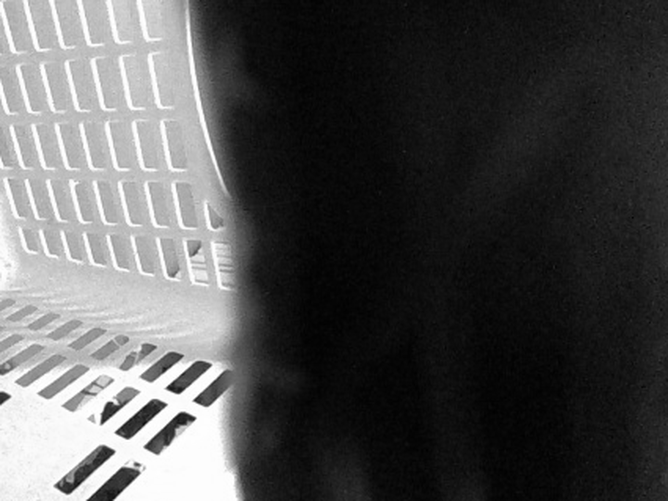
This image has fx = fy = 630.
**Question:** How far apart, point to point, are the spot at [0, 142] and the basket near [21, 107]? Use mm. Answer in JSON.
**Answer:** {"result_mm": 26}

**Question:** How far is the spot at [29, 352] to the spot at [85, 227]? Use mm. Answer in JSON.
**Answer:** {"result_mm": 64}

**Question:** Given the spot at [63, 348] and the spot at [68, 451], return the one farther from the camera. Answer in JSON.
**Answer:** {"result": "spot at [63, 348]"}

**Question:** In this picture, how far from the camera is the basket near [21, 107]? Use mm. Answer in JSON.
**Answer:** {"result_mm": 291}

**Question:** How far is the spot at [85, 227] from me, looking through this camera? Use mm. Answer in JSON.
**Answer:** {"result_mm": 295}

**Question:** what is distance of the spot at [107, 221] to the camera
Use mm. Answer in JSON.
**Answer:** {"result_mm": 304}

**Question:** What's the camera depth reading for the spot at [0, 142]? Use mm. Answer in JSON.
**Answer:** {"result_mm": 304}

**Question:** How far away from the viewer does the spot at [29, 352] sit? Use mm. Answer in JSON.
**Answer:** {"result_mm": 277}

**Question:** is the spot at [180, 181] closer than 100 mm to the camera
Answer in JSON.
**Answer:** {"result": false}

